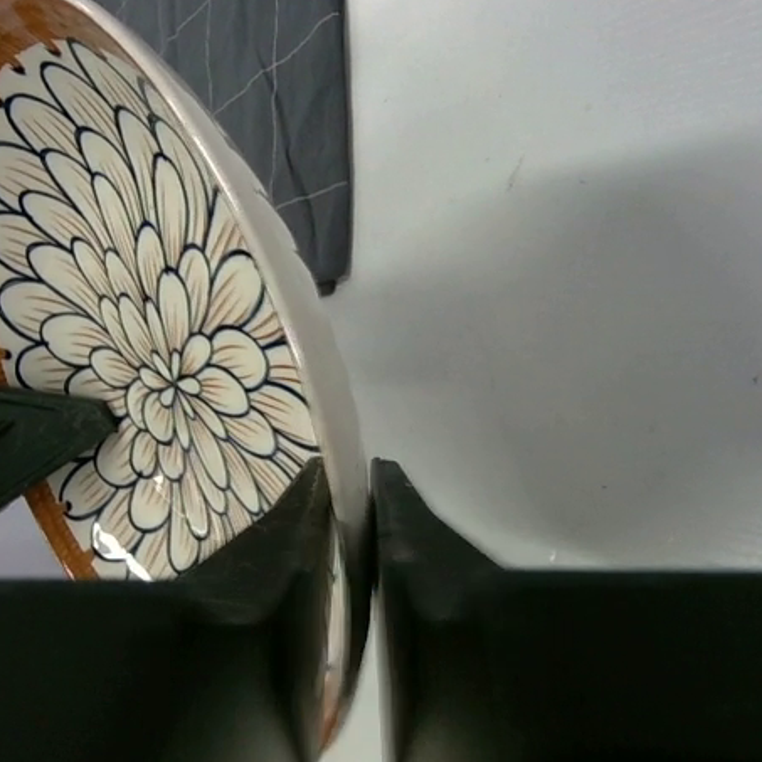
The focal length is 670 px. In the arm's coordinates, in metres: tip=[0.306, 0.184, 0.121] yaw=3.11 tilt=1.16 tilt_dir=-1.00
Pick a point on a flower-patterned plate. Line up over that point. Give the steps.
Flower-patterned plate: at (128, 273)
Where the gripper would land: (641, 437)
Gap right in the picture: about -0.083 m
Gap up in the picture: about 0.052 m
Picture right, in the arm's axes = (cos(yaw), sin(yaw)) = (cos(3.11), sin(3.11)) = (-1.000, 0.032)
Picture up, in the arm's axes = (-sin(yaw), cos(yaw)) = (-0.032, -1.000)
Move = gap right * picture right + gap up * picture up = -0.083 * (-1.000, 0.032) + 0.052 * (-0.032, -1.000) = (0.081, -0.055) m
Goal = tip + move = (0.306, 0.184) + (0.081, -0.055) = (0.387, 0.129) m
Distance to move = sqrt(0.081^2 + (-0.055)^2) = 0.098 m
Lined up before the move (within 0.02 m)? 0.098 >= 0.02, so no
